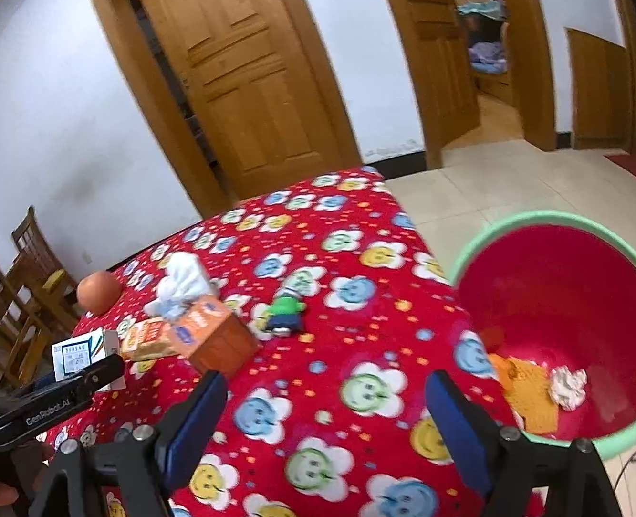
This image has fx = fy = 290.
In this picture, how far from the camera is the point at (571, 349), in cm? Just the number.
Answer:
27.6
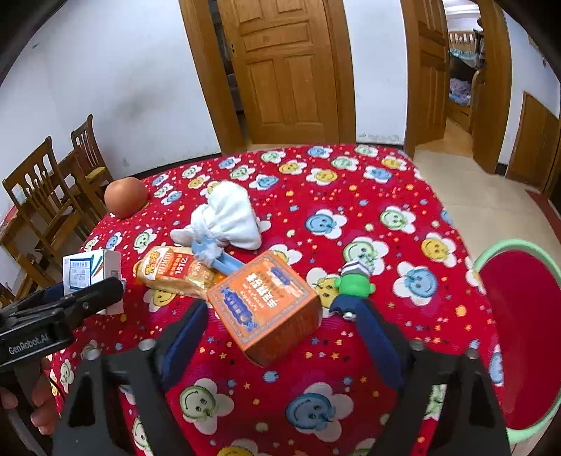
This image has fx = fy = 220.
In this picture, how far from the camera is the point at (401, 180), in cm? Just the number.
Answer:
23.1
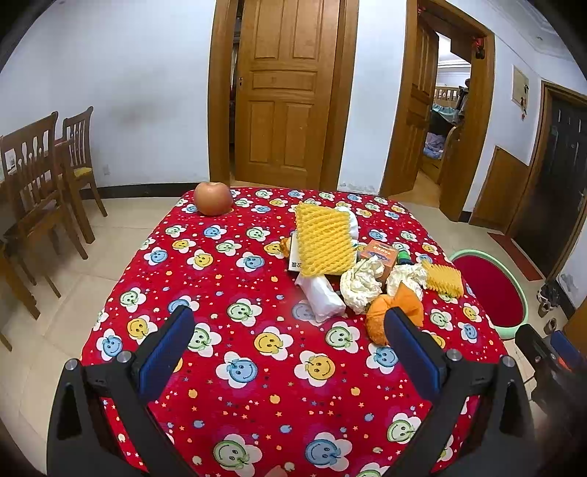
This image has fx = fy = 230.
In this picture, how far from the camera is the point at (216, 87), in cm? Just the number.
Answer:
121.1
